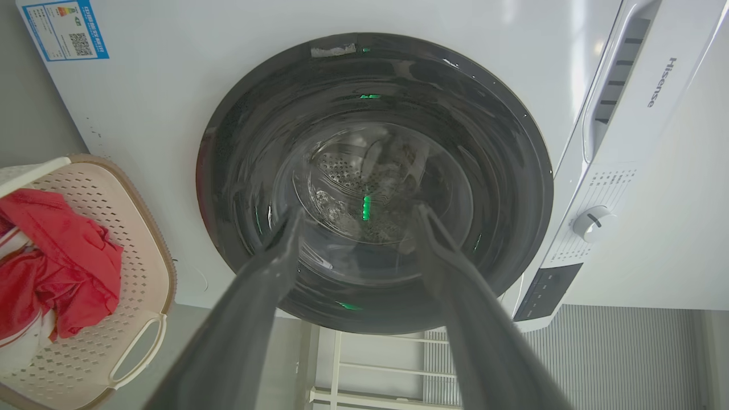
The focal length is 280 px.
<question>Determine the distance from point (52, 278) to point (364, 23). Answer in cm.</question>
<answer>Around 52.2 cm.</answer>
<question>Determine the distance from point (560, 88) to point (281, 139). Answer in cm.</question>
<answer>Around 35.3 cm.</answer>
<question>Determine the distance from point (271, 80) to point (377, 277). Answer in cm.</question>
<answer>Around 37.5 cm.</answer>
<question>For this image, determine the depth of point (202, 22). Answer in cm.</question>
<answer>Close to 33.3 cm.</answer>
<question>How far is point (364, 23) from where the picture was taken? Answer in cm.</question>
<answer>Maybe 31.0 cm.</answer>
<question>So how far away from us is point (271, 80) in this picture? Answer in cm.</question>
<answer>Approximately 32.0 cm.</answer>
